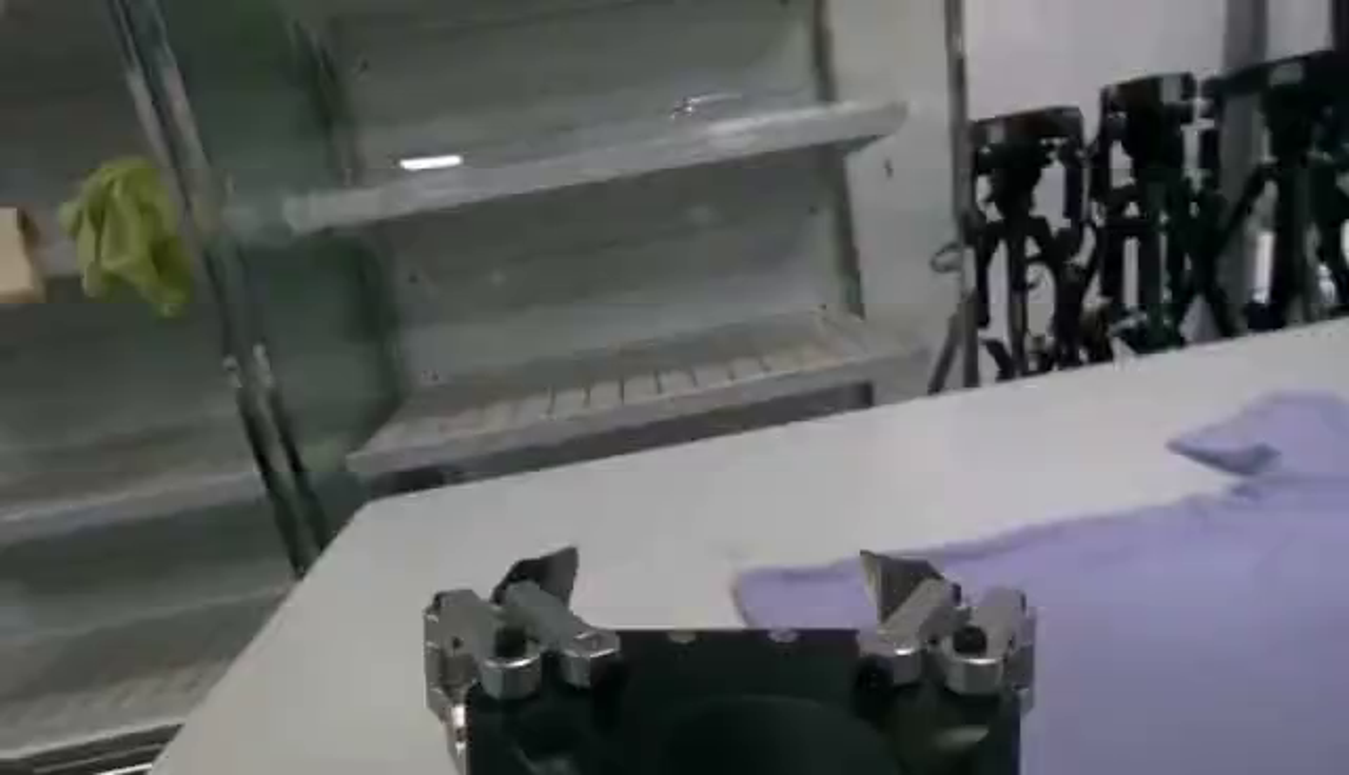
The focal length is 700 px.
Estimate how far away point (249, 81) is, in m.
0.973
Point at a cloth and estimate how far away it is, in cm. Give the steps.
Pixel: (119, 220)
Opposite edges: (101, 167), (147, 302)
Span in pixels = √((147 - 101)² + (302 - 167)²) = 143 px
Physical span ≈ 18.2 cm
Distance = focal length × physical span / span in pixels = 700 × 18.2 / 143 = 89.1 cm
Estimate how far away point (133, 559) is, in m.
1.341
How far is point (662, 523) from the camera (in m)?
0.527
